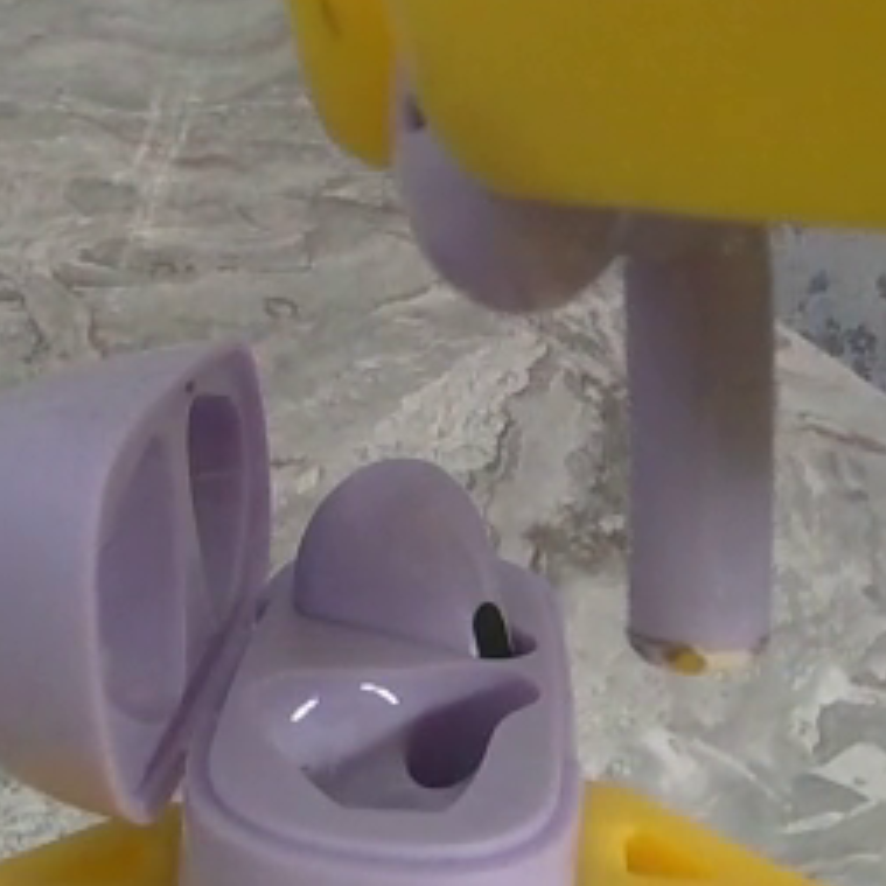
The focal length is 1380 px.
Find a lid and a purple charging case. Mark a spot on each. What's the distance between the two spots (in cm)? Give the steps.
Lid: pixel (61, 576), depth ~ 6.0 cm
Purple charging case: pixel (362, 877), depth ~ 5.6 cm
Offset across the image ~ 1.8 cm
Depth offset = 6.0 - 5.6 = 0.4 cm
Straight-line distance = sqrt(offset across the image**2 + depth offset**2) = sqrt(1.8**2 + 0.4**2) = 1.8 cm
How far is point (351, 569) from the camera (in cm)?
7.4
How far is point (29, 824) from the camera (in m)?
0.287
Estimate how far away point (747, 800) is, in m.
0.362
